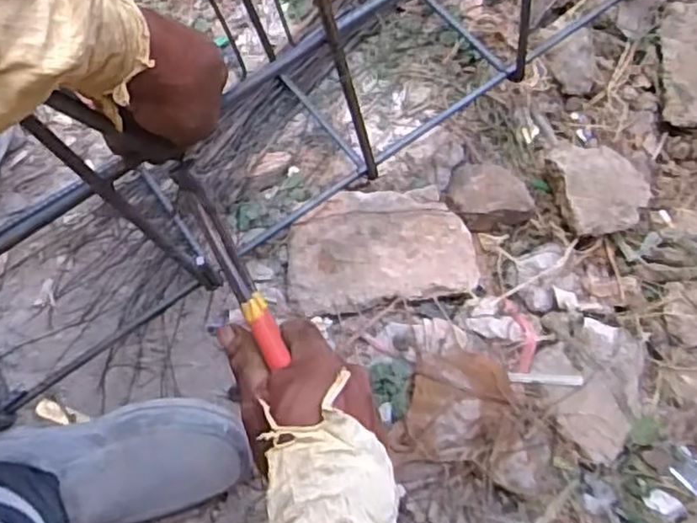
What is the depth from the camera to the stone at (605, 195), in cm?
66.7
